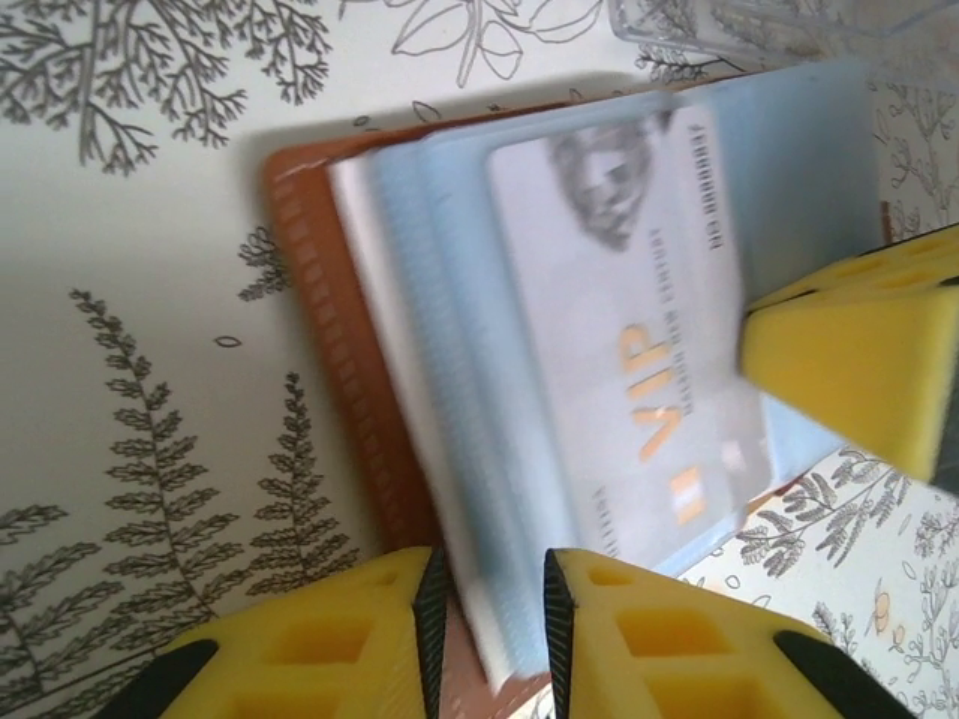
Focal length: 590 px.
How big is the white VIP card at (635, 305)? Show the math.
Actual span ≈ 8.5 cm
Endpoints: (595, 126), (690, 545)
Span in the image = √((690 - 595)² + (545 - 126)²) = 430 px
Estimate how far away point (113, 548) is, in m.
0.075
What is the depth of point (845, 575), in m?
0.183
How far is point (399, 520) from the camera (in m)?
0.094
